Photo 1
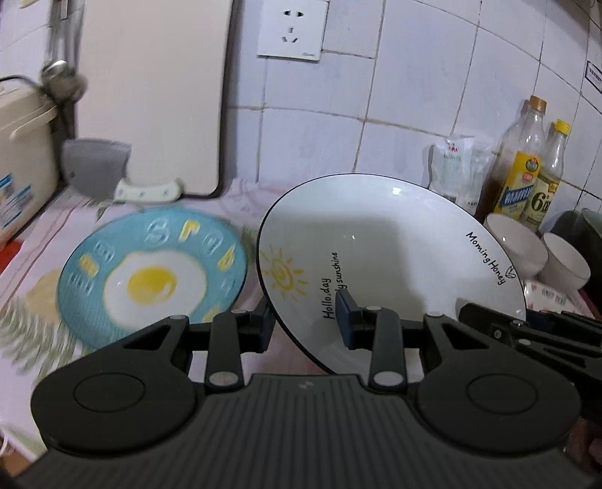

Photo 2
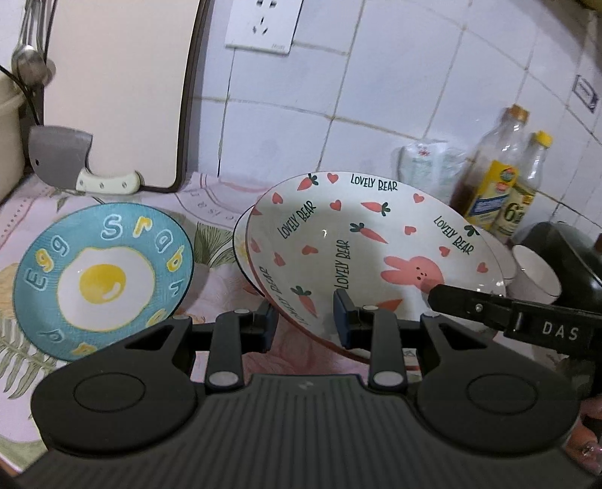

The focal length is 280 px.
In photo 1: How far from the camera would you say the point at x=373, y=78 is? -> approx. 14 inches
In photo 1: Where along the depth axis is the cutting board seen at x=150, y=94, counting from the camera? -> approx. 12 inches
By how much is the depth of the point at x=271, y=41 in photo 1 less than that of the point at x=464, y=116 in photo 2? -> 2 inches
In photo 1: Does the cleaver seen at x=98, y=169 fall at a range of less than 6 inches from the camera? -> no
